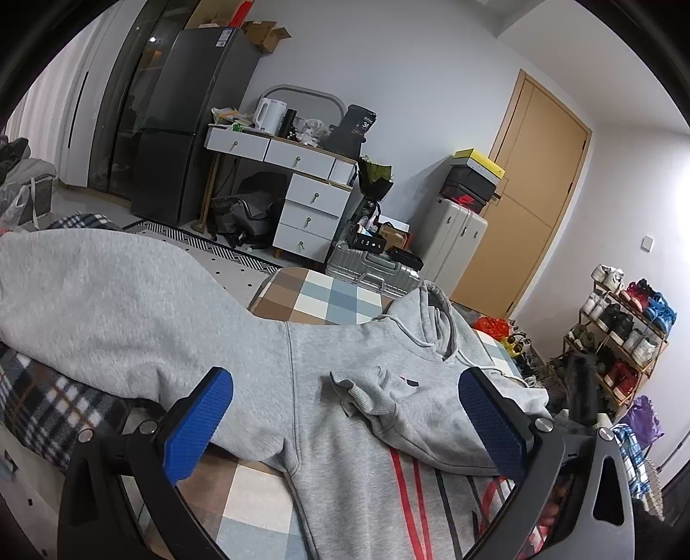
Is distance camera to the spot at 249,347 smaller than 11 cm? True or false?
False.
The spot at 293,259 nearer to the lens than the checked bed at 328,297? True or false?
False.
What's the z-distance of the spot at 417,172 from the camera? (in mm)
It's roughly 1600 mm from the lens.
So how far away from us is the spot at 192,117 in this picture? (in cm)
I'd estimate 106.5 cm.
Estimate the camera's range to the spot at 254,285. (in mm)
About 1183 mm from the camera.
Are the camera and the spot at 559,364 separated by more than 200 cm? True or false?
False.
